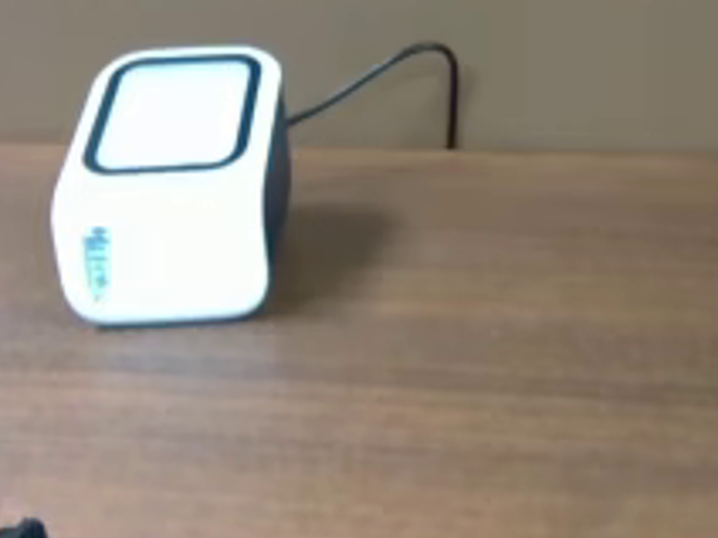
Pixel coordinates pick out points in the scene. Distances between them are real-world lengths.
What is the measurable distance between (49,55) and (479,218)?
11.54 inches

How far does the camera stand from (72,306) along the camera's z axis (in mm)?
509

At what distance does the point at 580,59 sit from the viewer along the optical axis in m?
0.60

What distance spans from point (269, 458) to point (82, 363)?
0.369 ft

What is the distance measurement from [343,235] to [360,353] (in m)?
0.11

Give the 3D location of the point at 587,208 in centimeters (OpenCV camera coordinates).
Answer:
(11.9, -3.1, 56.2)

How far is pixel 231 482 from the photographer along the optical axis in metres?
0.41

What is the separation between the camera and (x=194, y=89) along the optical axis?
0.54 meters

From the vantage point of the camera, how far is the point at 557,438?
40.7 centimetres

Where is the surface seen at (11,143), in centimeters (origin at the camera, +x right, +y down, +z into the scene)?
(-20.9, -7.9, 73.2)

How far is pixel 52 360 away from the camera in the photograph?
49.9cm

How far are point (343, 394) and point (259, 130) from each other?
0.13 meters

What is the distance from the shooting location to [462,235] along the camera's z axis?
552 millimetres

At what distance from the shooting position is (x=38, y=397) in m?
0.48

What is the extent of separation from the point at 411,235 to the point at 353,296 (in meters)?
0.06

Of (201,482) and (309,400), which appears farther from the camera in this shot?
(309,400)

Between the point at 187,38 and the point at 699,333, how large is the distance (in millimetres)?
361

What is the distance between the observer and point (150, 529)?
39.8 centimetres

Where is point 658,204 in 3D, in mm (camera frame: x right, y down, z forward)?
(156, -33, 557)

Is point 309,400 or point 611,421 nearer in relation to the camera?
point 611,421
